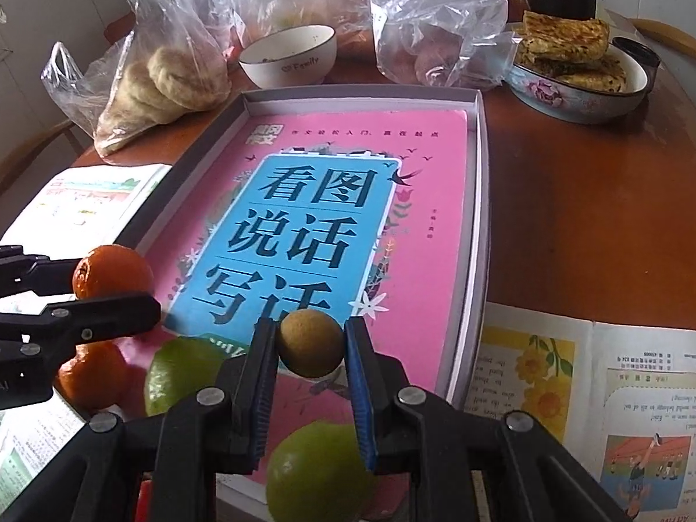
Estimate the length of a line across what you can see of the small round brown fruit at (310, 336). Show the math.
True size ≈ 2.4 cm
Opposite edges: (310, 308), (310, 378)
Size in pixels = 378 - 308 = 70 px
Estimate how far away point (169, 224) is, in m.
0.266
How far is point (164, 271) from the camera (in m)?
0.234
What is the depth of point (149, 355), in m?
0.191
